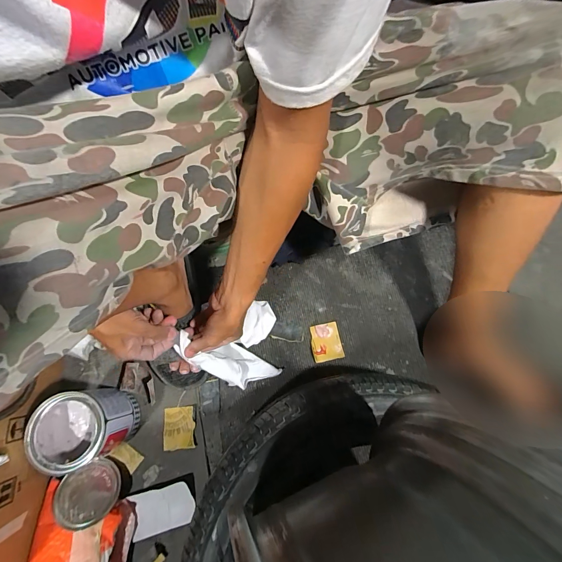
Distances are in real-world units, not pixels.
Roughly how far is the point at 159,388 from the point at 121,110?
47.5 centimetres

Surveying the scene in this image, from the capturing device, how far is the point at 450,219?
50.1cm

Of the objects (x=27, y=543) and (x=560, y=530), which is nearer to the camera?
(x=560, y=530)

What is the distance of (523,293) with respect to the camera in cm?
69.4

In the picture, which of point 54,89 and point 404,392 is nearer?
point 54,89

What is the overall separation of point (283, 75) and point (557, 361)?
773 millimetres

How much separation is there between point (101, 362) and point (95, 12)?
55.4 centimetres

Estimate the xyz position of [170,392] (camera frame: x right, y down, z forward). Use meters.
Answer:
(-0.201, 0.203, 0.568)

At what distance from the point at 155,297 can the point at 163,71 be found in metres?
0.29

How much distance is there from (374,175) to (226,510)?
45.4 centimetres

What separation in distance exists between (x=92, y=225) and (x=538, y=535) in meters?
0.33

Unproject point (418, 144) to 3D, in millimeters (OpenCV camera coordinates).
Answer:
(151, -150, 344)

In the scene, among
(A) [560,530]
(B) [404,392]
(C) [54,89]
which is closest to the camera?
(A) [560,530]

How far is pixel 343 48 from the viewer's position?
0.744 feet

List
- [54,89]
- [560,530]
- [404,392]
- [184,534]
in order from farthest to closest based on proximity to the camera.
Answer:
[184,534]
[404,392]
[54,89]
[560,530]

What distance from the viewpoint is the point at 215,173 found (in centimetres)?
31.7

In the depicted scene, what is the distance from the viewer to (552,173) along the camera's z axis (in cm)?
33.4

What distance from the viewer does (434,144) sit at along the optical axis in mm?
343

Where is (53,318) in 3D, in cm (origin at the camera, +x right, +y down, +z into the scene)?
(-16.0, 2.6, 22.2)

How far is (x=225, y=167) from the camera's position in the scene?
0.33m

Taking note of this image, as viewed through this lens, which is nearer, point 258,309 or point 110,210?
point 110,210

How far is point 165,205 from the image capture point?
0.27 m

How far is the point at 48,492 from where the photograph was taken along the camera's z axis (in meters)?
0.51
